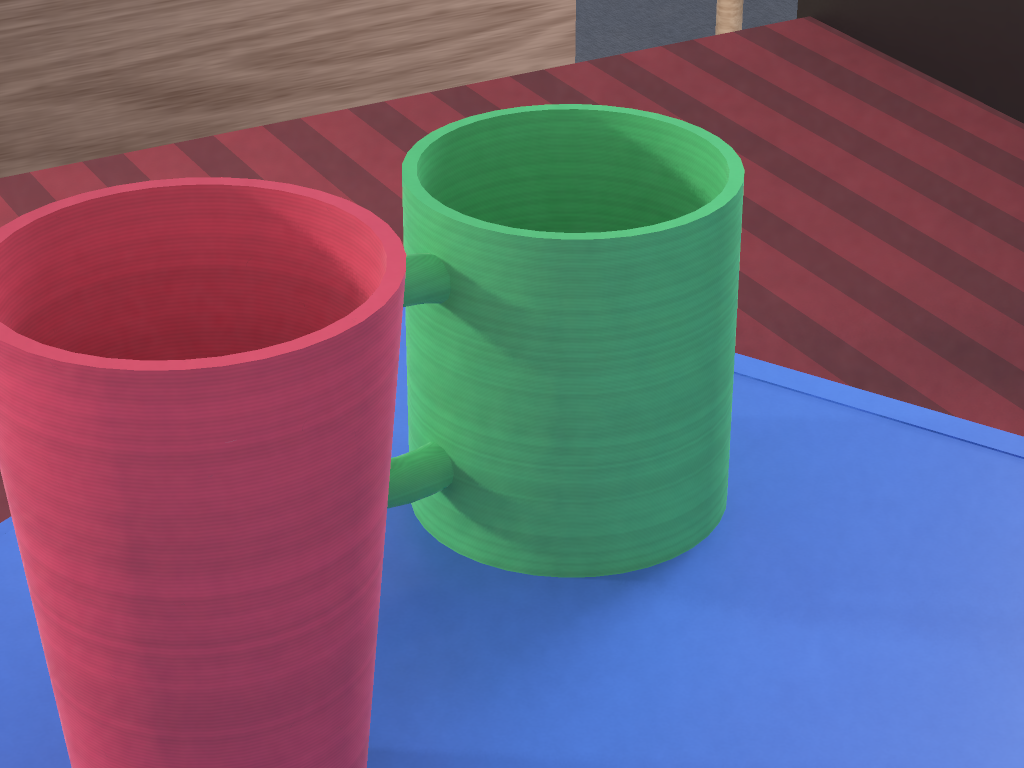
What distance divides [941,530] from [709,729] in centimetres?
8.8

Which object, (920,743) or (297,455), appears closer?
(297,455)

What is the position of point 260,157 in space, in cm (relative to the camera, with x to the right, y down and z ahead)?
(-11.9, -10.7, 107.2)

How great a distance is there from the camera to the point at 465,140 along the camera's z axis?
48.2 cm

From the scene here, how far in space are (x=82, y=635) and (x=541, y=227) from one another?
0.601 feet

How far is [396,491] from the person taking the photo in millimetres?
459

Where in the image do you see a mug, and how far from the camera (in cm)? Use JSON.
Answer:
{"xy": [569, 336], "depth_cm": 44.0}

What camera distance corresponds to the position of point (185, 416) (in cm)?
32.1

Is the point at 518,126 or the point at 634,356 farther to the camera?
the point at 518,126

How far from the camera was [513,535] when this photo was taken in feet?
1.525

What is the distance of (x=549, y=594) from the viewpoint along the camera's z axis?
0.462m

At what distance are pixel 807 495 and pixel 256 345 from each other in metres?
0.158

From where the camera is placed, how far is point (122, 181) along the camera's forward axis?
1.048 meters

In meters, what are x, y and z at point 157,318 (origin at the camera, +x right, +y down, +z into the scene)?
(-0.059, -0.011, 0.381)

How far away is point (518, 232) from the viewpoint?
17.06 inches

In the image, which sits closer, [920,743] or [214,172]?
[920,743]

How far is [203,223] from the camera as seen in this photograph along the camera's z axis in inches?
14.81

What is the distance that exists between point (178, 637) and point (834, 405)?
228 mm
